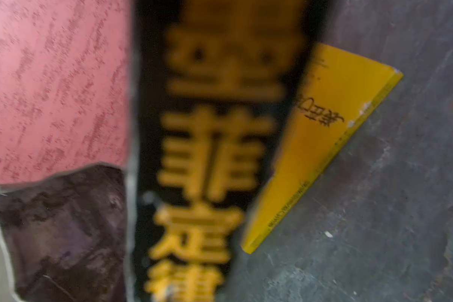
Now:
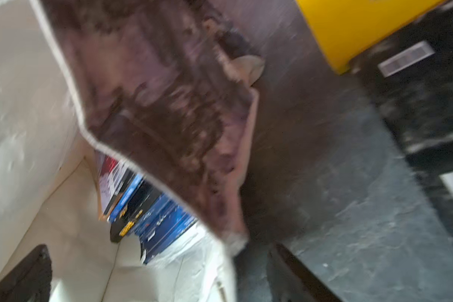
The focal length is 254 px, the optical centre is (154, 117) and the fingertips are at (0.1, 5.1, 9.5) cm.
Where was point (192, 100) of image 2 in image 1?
[108, 260]
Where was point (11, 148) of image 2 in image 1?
out of view
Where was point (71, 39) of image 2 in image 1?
[12, 232]
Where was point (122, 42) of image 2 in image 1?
[55, 224]
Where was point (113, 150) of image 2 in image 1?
out of view
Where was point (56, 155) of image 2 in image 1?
out of view
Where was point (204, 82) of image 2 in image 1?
[122, 244]
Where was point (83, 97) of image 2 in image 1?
[14, 268]
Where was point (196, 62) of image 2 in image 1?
[117, 228]
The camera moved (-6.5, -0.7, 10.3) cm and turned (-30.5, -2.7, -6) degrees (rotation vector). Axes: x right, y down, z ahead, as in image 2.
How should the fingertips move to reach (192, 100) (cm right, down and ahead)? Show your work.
In image 1: (108, 260)
Lens distortion: small
Without the rotation = (108, 260) rotated by (30.5, 2.7, 6) degrees = (119, 108)
Disparity in x = 119 - 192 = -73 px
Pixels from centre = 119 - 154 = -35 px
Depth = (focal length * move right - pixels from centre * move ahead) / disparity = (254 * (-6.5) - (-35) * 10.3) / (-73) = (-1651 - (-360.5)) / (-73) = -1290.5 / (-73) = 17.7 cm
Right of the camera = (x - centre x) * depth / focal length = (192 - 154) * 17.7 / 254 = 2.6 cm
Down from the camera = (y - centre y) * depth / focal length = (100 - 117) * 17.7 / 254 = -1.2 cm
Offset = (right, down, depth) - fingertips = (2.6, -1.2, 17.7) - (0.1, 5.1, 9.5) = (2.5, -6.3, 8.2) cm
Between the fingers? no
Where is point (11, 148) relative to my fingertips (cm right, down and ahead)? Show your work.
In image 1: out of view, so can't triangulate
Depth ~ 23.1 cm
Right of the camera ~ -13.0 cm
Down from the camera ~ 2.6 cm
Offset = (right, down, depth) - fingertips = (-13.0, 2.6, 23.1) - (0.1, 5.1, 9.5) = (-13.1, -2.5, 13.6) cm
Between the fingers? no
